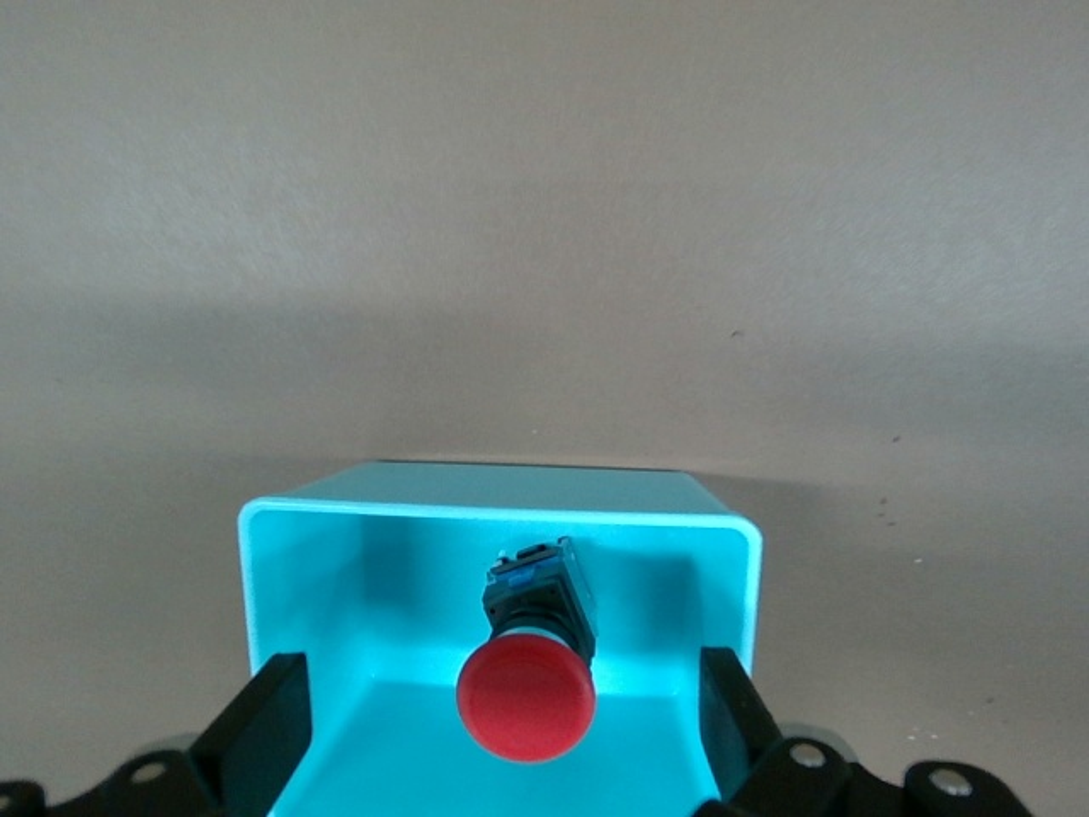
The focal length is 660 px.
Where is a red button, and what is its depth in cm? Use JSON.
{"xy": [528, 698], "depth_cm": 17.7}
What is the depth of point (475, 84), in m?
0.221
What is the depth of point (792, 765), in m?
0.102
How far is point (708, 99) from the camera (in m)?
0.217
